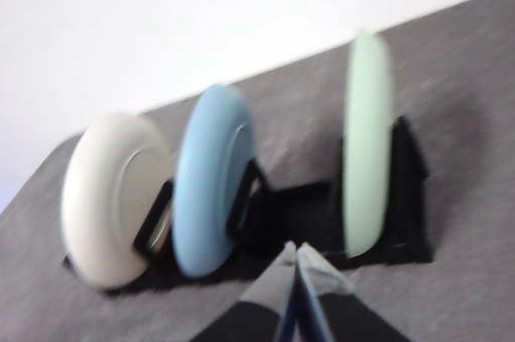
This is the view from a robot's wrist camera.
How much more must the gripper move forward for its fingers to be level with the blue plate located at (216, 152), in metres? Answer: 0.250 metres.
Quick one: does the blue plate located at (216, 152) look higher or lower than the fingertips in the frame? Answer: The blue plate located at (216, 152) is higher in the frame.
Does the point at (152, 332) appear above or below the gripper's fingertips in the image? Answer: In the image, the point at (152, 332) is below the gripper's fingertips.
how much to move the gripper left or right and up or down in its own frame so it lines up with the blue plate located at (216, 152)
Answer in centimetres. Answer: In the gripper's frame, pointing the fingers straight at the blue plate located at (216, 152) calls for a shift of 6.8 centimetres left and 5.3 centimetres down.
